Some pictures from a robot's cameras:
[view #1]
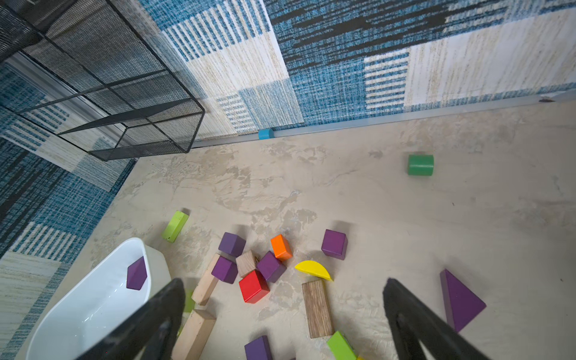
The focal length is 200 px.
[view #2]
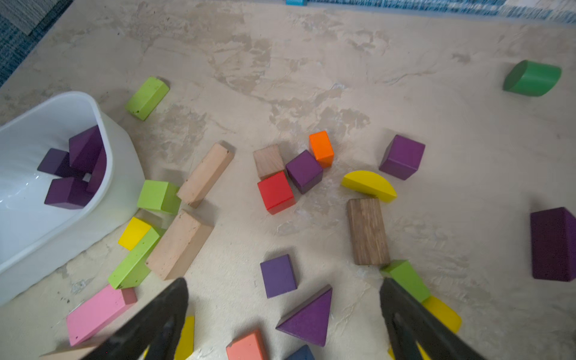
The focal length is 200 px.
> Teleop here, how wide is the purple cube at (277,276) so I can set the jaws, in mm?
30 mm
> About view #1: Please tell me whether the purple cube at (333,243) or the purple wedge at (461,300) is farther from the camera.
the purple cube
